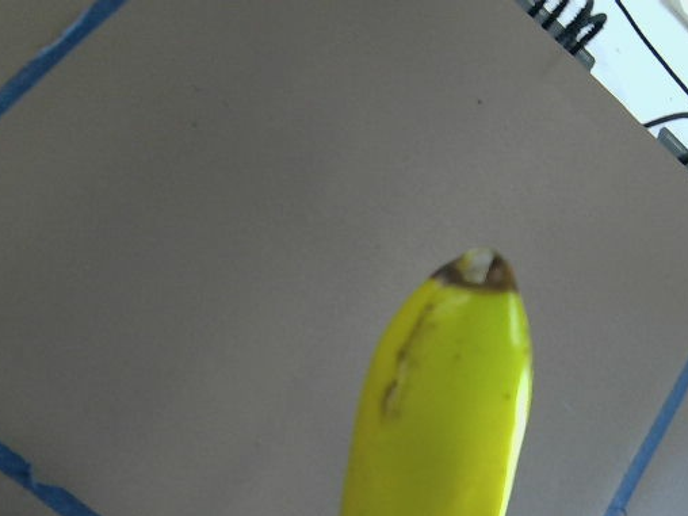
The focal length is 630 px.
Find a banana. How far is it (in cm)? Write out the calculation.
Pixel: (442, 416)
Edge pixels: (353, 438), (514, 470)
Size in the image = √((514 − 353)² + (470 − 438)²) = 164 px
Real size ≈ 3.1 cm
Distance from the camera = focal length × real size / size in the image = 630 × 3.1 / 164 = 11.9 cm
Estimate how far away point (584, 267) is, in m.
0.391
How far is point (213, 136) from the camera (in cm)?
33.5
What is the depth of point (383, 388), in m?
0.122
